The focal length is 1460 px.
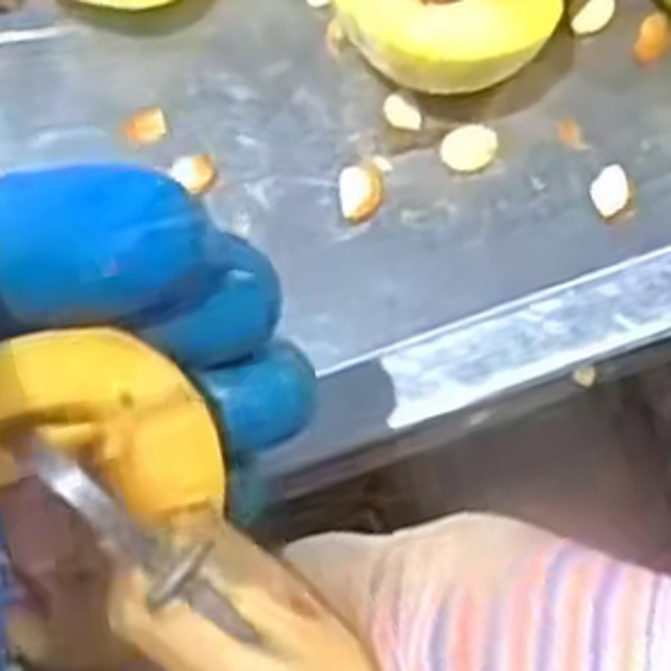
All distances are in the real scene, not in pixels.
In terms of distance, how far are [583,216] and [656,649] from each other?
0.19 meters

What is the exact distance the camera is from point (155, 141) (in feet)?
1.35

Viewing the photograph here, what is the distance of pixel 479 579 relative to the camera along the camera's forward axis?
0.23 m

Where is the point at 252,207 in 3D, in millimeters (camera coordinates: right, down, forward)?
(-22, -35, 398)

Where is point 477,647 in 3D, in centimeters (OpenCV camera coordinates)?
(2.1, 4.6, 21.8)

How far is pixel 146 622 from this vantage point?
225mm

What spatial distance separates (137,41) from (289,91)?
48 millimetres

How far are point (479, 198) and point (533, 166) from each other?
1.8cm

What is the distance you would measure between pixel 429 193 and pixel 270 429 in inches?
5.93

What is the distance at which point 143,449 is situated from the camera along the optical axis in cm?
24.0

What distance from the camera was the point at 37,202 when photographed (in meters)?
0.23

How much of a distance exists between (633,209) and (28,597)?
20.9cm

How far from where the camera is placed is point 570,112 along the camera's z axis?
1.316 feet

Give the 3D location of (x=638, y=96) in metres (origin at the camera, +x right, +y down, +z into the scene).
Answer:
(0.085, -0.067, 0.401)

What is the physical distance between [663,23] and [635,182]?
0.159 ft

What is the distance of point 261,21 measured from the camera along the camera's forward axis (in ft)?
1.37

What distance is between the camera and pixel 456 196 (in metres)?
0.40

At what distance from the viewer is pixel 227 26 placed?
419 mm
